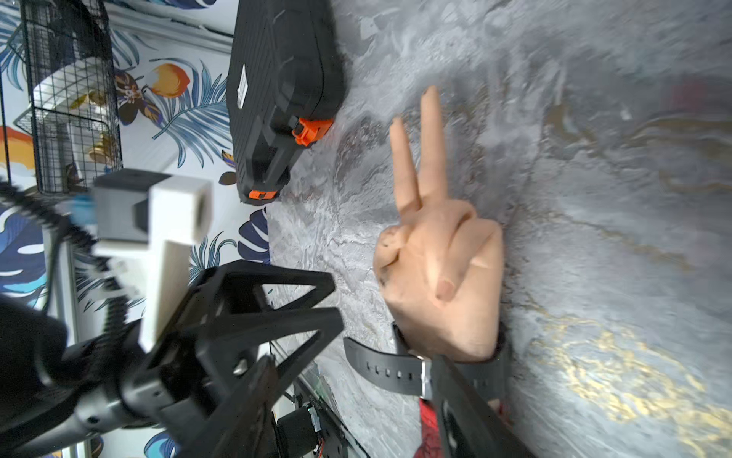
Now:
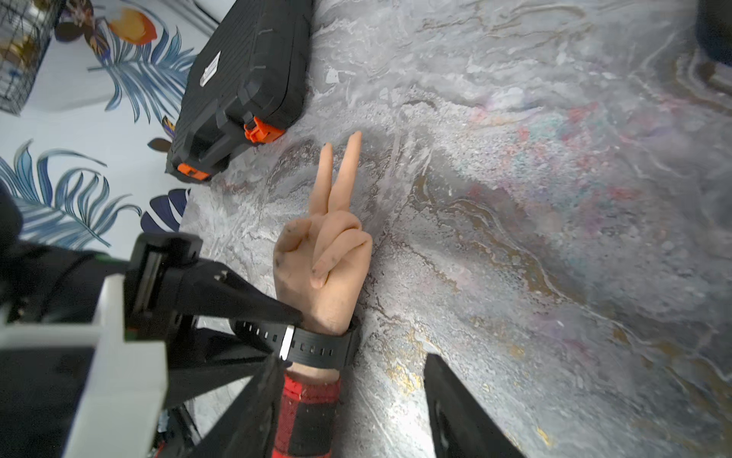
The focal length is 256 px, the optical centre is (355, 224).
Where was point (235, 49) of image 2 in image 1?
[256, 54]
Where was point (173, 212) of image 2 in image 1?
[259, 233]
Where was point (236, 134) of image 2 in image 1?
[288, 144]
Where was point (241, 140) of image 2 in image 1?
[293, 147]
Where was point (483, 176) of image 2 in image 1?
[702, 62]
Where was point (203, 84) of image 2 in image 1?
[240, 105]
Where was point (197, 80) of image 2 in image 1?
[235, 104]
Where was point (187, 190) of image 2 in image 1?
[263, 210]
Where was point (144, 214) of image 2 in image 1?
[238, 244]
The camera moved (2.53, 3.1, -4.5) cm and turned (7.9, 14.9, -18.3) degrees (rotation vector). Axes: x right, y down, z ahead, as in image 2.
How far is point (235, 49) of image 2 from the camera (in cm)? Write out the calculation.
Match in image 1: (256, 54)
Lens distortion: small, but non-square pixels can throw off triangulation
Depth by eye ~ 39.4 cm
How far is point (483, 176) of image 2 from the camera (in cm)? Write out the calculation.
Match in image 1: (702, 62)
Lens distortion: small, but non-square pixels can throw off triangulation
Depth by eye ~ 18.9 cm
